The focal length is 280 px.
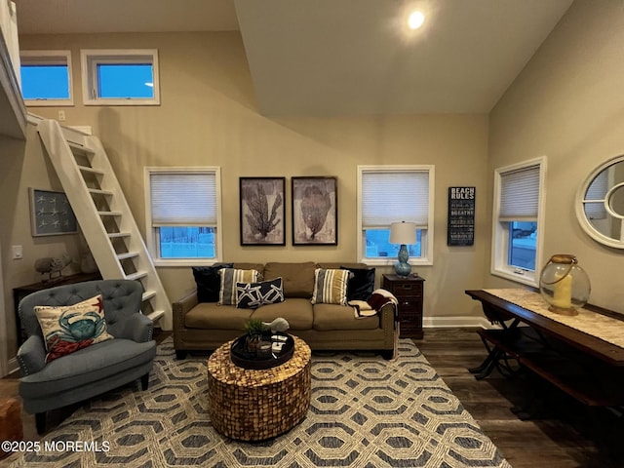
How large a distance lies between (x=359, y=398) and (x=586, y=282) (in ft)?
6.52

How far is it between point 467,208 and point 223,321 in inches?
135

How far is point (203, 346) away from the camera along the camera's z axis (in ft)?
9.64

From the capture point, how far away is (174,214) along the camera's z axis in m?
3.86

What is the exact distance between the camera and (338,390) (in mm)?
2408

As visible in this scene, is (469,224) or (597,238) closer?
(597,238)

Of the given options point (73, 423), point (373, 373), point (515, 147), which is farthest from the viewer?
point (515, 147)

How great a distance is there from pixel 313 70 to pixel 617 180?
9.75ft

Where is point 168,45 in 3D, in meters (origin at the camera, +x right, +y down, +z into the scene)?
(-1.92, -2.52, 3.68)

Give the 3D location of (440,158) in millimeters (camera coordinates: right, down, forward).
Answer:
(1752, -1033, 3770)

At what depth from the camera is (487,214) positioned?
148 inches

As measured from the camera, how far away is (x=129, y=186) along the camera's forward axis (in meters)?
3.79

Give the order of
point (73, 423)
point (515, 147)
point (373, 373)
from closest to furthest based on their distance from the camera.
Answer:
point (73, 423), point (373, 373), point (515, 147)

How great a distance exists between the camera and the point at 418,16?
2621 mm

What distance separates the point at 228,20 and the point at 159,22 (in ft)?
2.91

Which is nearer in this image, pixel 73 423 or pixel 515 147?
pixel 73 423

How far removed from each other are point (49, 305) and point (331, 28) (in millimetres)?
3546

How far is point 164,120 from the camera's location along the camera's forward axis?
3.74 meters

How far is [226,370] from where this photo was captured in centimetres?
195

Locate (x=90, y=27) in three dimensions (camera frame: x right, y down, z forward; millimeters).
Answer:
(-2868, -2666, 3566)

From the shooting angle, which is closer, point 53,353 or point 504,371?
point 53,353

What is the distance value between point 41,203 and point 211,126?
2.09 m

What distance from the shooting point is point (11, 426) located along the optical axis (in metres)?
1.79
